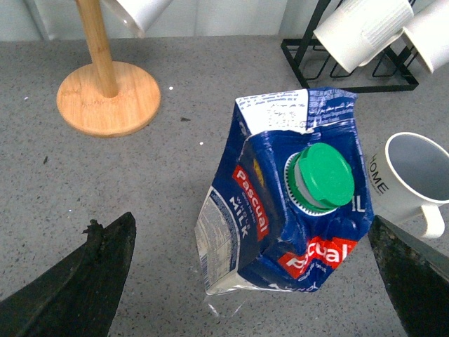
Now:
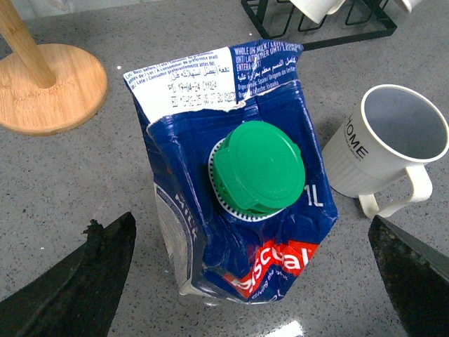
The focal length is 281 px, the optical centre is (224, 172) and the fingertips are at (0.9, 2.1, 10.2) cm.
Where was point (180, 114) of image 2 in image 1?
[274, 131]
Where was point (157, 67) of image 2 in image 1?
[259, 96]
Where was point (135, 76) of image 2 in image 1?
[244, 101]
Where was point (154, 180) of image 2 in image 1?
[212, 184]
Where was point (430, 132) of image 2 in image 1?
[444, 178]
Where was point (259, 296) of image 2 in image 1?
[303, 281]
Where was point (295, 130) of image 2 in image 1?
[347, 154]
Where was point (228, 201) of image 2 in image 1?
[298, 197]
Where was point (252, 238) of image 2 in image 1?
[308, 229]
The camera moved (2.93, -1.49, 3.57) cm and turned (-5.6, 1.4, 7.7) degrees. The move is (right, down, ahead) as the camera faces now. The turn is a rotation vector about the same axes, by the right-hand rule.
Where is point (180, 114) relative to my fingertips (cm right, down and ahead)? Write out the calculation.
Match in image 1: (274, 131)
Lens distortion: small
Without the rotation = (274, 131) rotated by (5.6, -1.4, -7.7) degrees = (260, 97)
Shift in x = 260 - 180 = 80 px
Pixels from centre = 260 - 224 = 36 px
Depth = (focal length * move right - pixels from centre * move ahead) / shift = (281 * 2.93 - 36 * 3.57) / 80 = (823.33 - 128.52) / 80 = 694.81 / 80 = 8.7 cm
Right of the camera = (x - centre x) * depth / focal length = (180 - 224) * 8.7 / 281 = -1.4 cm
Down from the camera = (y - centre y) * depth / focal length = (114 - 172) * 8.7 / 281 = -1.8 cm
Offset = (right, down, depth) - fingertips = (-1.4, -1.8, 8.7) - (0.9, 2.1, 10.2) = (-2.3, -3.9, -1.5) cm
Would closing now pinch that exact spot? no
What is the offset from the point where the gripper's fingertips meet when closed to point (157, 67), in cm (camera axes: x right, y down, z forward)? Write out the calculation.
Match in image 1: (259, 96)
Lens distortion: small
Without the rotation = (259, 96) rotated by (5.6, -1.4, -7.7) degrees = (240, 62)
Shift in x = 240 - 157 = 83 px
Pixels from centre = 240 - 224 = 16 px
Depth = (focal length * move right - pixels from centre * move ahead) / shift = (281 * 2.93 - 16 * 3.57) / 83 = (823.33 - 57.12) / 83 = 766.21 / 83 = 9.2 cm
Right of the camera = (x - centre x) * depth / focal length = (157 - 224) * 9.2 / 281 = -2.2 cm
Down from the camera = (y - centre y) * depth / focal length = (67 - 172) * 9.2 / 281 = -3.4 cm
Offset = (right, down, depth) - fingertips = (-2.2, -3.4, 9.2) - (0.9, 2.1, 10.2) = (-3.1, -5.5, -1.0) cm
Would closing now pinch that exact spot? no
